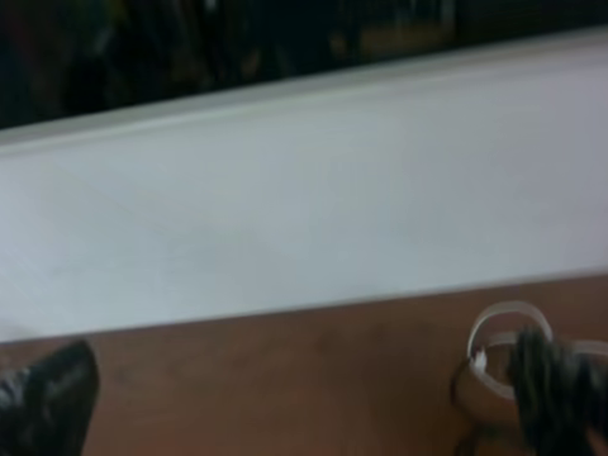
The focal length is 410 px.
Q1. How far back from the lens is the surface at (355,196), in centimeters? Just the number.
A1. 62.7

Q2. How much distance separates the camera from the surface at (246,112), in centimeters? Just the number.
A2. 55.5

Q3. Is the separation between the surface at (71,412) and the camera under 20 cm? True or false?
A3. True

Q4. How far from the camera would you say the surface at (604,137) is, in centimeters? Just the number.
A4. 59.1

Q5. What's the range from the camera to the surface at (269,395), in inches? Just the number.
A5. 23.5

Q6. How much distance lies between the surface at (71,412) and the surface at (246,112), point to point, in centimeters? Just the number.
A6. 51.2

